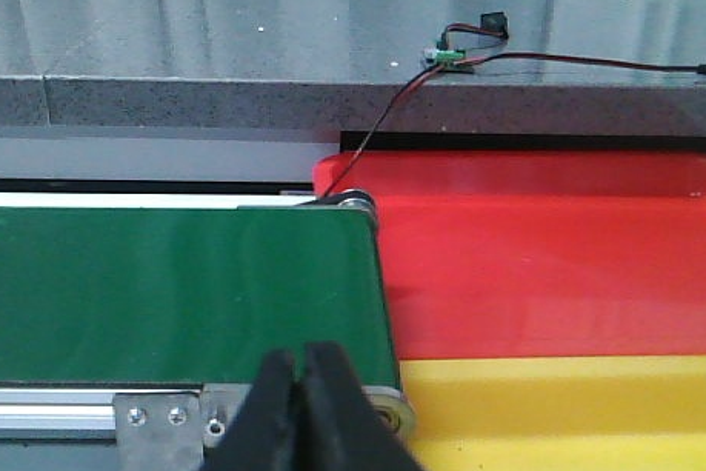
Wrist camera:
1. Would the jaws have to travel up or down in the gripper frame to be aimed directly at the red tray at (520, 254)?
down
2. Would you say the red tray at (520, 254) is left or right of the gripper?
right
